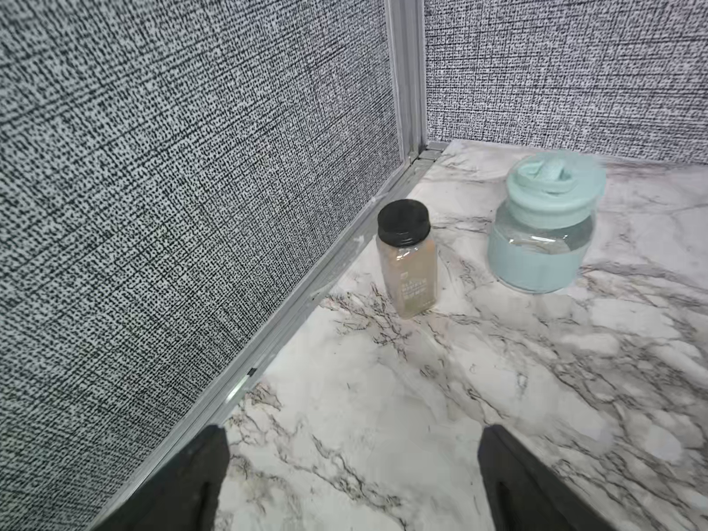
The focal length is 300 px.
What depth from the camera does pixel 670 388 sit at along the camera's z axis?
0.22 meters

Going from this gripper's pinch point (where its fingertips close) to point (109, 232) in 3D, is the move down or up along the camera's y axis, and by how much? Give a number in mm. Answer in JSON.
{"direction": "up", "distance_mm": 76}

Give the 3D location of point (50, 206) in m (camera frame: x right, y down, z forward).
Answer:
(-0.211, -0.038, 0.201)

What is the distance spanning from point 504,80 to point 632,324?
0.34 metres

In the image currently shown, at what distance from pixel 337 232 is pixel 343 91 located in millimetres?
177

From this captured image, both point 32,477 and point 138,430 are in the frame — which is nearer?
point 32,477

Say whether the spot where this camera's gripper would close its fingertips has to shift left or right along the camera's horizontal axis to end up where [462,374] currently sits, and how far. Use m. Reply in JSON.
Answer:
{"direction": "right", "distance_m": 0.094}

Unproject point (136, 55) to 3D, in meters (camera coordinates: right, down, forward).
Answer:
(-0.161, -0.146, 0.218)

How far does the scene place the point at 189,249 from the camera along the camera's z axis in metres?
0.28

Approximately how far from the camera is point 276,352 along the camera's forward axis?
0.992 ft

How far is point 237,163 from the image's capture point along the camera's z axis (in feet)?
0.99

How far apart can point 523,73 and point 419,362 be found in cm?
39.9

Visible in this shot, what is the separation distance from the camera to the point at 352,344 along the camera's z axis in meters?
0.29

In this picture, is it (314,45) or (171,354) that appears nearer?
(171,354)

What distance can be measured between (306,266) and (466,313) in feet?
0.72

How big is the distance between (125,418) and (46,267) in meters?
0.15

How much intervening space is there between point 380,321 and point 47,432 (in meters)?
0.29

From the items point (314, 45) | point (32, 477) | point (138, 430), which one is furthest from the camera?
point (314, 45)

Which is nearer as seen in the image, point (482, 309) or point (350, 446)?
point (350, 446)

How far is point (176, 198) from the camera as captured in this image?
0.865 ft

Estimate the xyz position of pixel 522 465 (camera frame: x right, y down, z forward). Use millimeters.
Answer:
(42, 46, 74)

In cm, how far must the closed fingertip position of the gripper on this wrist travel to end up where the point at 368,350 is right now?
18.9

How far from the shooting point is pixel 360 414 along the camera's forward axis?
0.25 m

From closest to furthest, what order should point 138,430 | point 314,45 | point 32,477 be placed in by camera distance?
point 32,477 → point 138,430 → point 314,45

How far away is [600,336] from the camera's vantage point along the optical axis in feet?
0.82

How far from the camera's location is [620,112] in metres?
0.39

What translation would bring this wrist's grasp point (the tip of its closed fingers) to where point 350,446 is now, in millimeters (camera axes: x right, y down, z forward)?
(-1, 82, 137)
